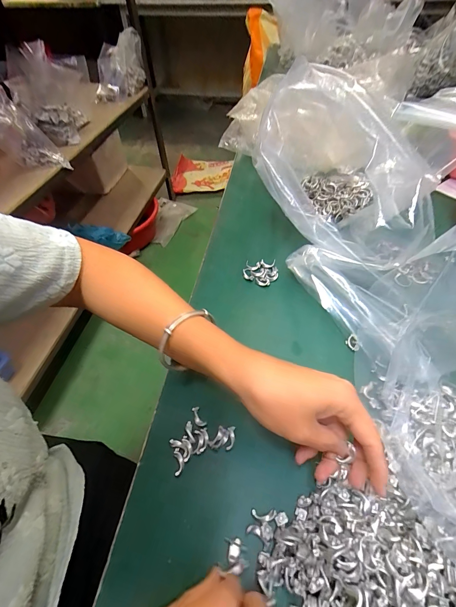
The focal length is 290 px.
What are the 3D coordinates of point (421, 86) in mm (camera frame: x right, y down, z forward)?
(469, -526, 701)

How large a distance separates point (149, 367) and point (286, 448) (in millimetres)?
925

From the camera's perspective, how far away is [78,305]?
31.2cm

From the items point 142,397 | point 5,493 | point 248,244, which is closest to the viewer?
point 5,493

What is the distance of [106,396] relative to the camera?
3.506 feet

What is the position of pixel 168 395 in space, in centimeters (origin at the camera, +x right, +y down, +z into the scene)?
(-5.8, 8.9, 28.1)

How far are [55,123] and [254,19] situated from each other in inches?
34.30

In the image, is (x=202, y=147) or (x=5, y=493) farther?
(x=202, y=147)

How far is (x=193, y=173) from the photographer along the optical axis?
1861mm

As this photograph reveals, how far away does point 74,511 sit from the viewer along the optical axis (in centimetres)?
31.4

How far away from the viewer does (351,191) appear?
0.475 meters

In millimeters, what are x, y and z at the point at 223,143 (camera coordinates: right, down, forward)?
(-9, -316, 570)

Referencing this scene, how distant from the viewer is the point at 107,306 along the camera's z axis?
11.22 inches

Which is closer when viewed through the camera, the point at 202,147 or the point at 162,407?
the point at 162,407

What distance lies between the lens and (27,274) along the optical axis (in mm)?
240

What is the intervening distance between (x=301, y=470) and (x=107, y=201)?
1.538 metres

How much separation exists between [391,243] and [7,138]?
3.096 feet

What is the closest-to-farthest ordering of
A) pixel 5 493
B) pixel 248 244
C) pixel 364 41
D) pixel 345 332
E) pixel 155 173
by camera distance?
pixel 5 493, pixel 345 332, pixel 248 244, pixel 364 41, pixel 155 173

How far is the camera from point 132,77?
1143 millimetres

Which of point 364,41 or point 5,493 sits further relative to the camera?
point 364,41

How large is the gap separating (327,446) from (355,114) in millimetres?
315

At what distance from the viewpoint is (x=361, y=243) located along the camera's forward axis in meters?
0.314

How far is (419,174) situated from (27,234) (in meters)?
0.364
